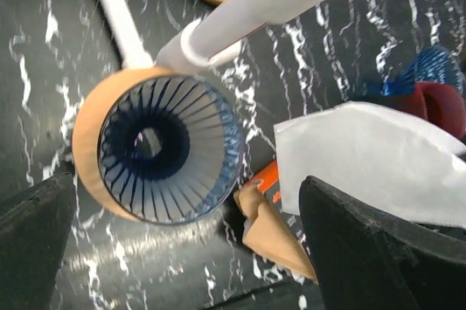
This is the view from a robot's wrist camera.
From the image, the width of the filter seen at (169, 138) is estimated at 9.3 centimetres.
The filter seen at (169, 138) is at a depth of 30.4 centimetres.
